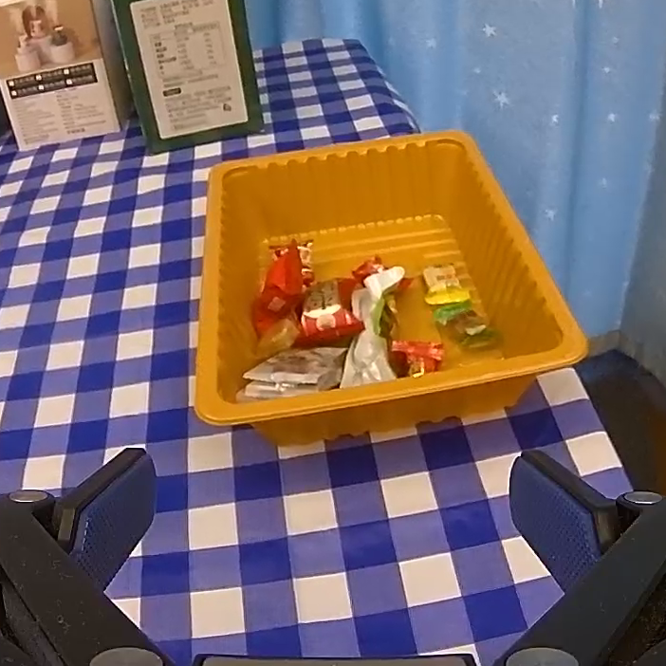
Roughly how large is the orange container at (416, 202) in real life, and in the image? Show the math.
True size: about 21.3 cm
Edge pixels: (199, 311), (542, 261)
Apparent size = sqrt((542 - 199)^2 + (311 - 261)^2) = 347 px
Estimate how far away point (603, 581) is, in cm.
7.0
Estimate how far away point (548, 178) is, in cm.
108.1
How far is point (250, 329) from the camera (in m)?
0.47
